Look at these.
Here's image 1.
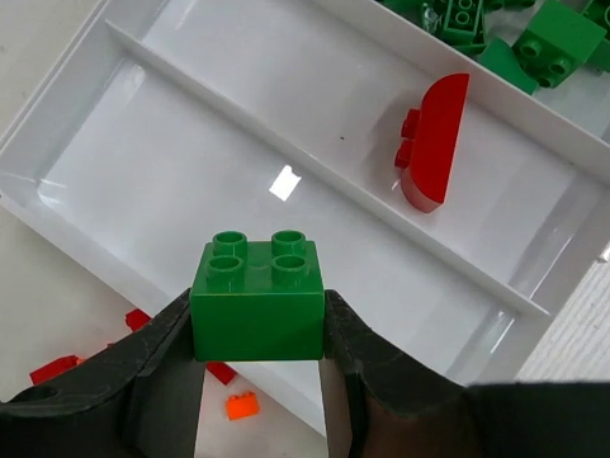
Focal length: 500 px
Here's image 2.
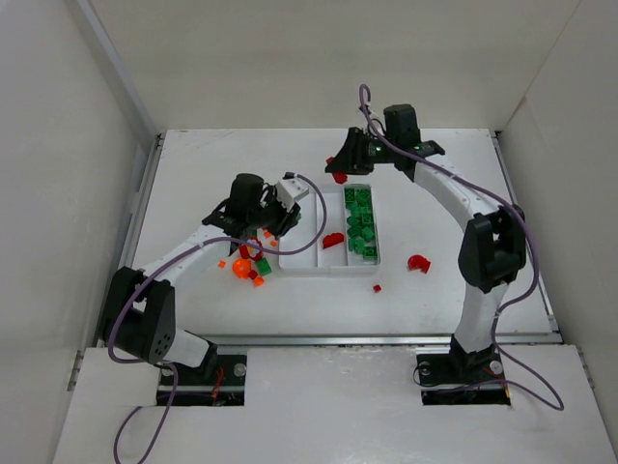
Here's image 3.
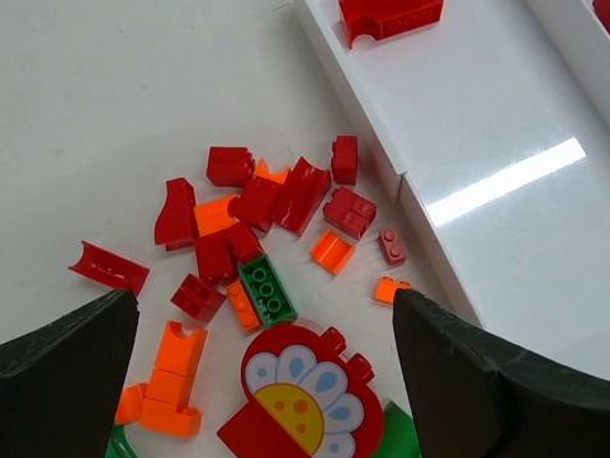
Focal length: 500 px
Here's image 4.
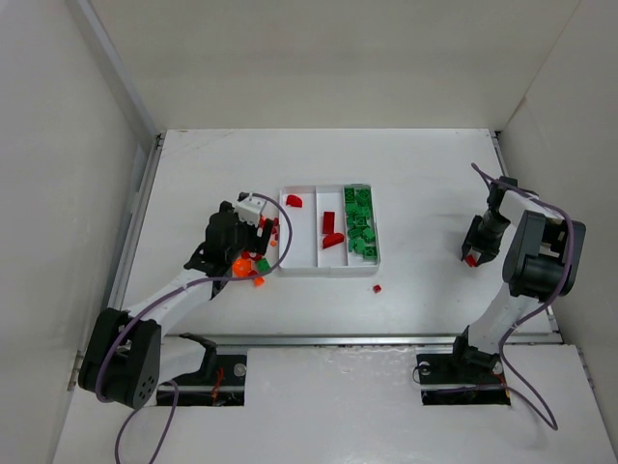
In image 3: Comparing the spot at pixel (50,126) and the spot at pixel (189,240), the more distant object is the spot at pixel (50,126).
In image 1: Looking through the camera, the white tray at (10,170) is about 25 cm away.
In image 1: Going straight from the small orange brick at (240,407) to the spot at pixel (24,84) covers 23 cm.
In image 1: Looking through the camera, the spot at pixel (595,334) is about 26 cm away.
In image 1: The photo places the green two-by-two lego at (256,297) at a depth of 11 cm.
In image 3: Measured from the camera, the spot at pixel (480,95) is 25 cm away.
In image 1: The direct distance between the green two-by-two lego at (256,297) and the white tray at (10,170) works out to 20 cm.
